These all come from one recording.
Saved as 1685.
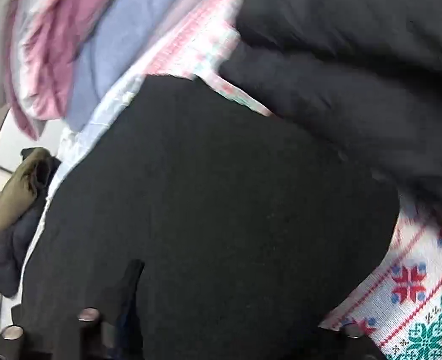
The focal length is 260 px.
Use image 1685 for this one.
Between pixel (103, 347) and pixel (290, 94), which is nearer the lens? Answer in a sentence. Of pixel (103, 347) and pixel (290, 94), the one nearer the lens is pixel (103, 347).
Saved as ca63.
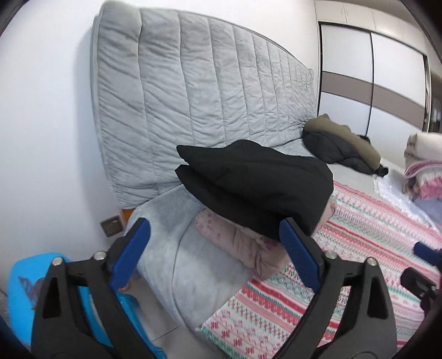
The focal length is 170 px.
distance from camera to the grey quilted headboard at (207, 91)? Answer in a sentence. The distance between the lens and the grey quilted headboard at (207, 91) is 0.486 m.
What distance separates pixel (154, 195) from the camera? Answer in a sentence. Seen from the camera, pixel (154, 195) lies at a depth of 0.469 m.
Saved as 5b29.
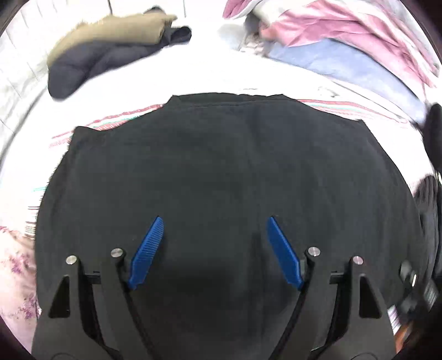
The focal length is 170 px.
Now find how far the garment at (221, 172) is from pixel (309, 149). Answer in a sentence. The straight-line distance between pixel (309, 149) and the garment at (221, 172) is 0.120 m.
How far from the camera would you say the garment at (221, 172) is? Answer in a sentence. The estimated depth of the garment at (221, 172) from the camera is 0.195 m.
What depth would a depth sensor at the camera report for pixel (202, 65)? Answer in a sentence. From the look of it, pixel (202, 65) is 0.358 m from the camera.
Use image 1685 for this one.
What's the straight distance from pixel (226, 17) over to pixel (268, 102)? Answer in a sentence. The Euclidean distance from pixel (226, 17) to pixel (268, 102) measures 0.263 m.
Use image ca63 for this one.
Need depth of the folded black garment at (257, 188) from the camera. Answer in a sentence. Relative to the camera, the folded black garment at (257, 188) sits at a depth of 0.238 m.
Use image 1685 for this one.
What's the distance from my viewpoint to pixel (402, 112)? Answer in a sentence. Pixel (402, 112) has a depth from the camera of 0.064 m.
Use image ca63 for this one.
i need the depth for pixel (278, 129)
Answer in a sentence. Along the camera's viewing axis, pixel (278, 129) is 0.842 m out.
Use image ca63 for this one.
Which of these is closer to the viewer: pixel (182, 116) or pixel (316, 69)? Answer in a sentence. Measured from the camera, the closer of pixel (182, 116) and pixel (316, 69) is pixel (182, 116).
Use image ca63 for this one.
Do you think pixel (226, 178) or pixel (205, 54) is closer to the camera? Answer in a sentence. Comparing pixel (226, 178) and pixel (205, 54), the smaller distance from the camera belongs to pixel (226, 178).
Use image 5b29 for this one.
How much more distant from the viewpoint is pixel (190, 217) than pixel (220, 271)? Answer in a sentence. The extra depth of pixel (190, 217) over pixel (220, 271) is 0.030 m.
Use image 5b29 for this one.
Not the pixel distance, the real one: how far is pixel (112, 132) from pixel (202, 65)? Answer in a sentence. Taking depth into account, pixel (112, 132) and pixel (202, 65) are 0.279 m apart.
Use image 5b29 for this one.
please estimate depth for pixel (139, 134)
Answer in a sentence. Pixel (139, 134) lies at roughly 0.218 m from the camera.
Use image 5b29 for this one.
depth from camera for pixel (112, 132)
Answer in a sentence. Pixel (112, 132) sits 0.226 m from the camera.
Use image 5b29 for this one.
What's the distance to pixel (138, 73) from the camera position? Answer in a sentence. The camera is separated from pixel (138, 73) by 0.364 m.
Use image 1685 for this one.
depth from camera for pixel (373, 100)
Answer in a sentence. Pixel (373, 100) lies at roughly 0.072 m from the camera.
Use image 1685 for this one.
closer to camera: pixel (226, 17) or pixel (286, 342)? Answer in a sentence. Pixel (226, 17) and pixel (286, 342) differ in depth, and the closer of them is pixel (286, 342).
